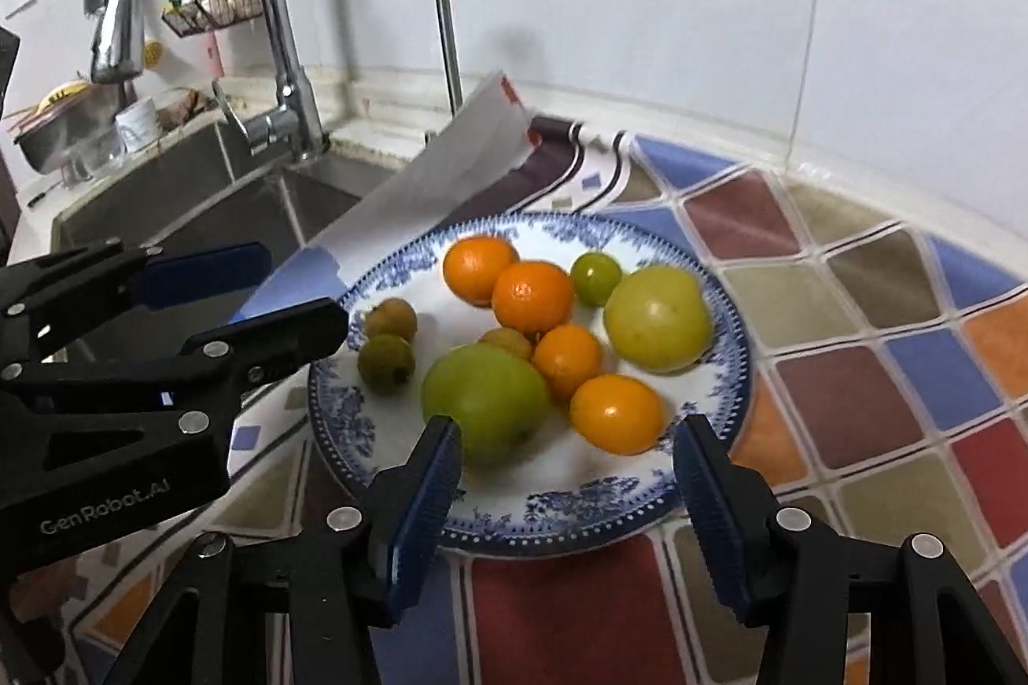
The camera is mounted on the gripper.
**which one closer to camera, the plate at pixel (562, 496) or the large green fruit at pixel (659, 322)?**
The plate.

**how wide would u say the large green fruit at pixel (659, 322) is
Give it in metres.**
About 0.046 metres.

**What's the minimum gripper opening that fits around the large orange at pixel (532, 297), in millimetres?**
About 38 millimetres.

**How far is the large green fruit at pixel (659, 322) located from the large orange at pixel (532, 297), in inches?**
About 2.3 inches.

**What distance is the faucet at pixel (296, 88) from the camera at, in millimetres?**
About 446 millimetres.

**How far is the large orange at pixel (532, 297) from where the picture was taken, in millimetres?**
About 223 millimetres.

